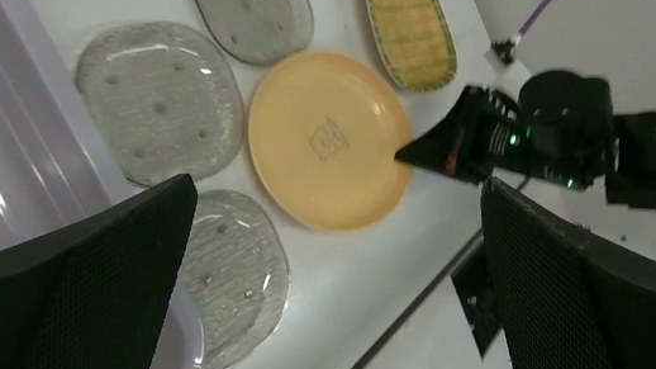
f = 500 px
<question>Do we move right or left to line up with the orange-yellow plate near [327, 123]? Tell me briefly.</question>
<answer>Left.</answer>
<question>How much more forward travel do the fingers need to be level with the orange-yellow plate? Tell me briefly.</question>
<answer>Approximately 27.9 centimeters.</answer>
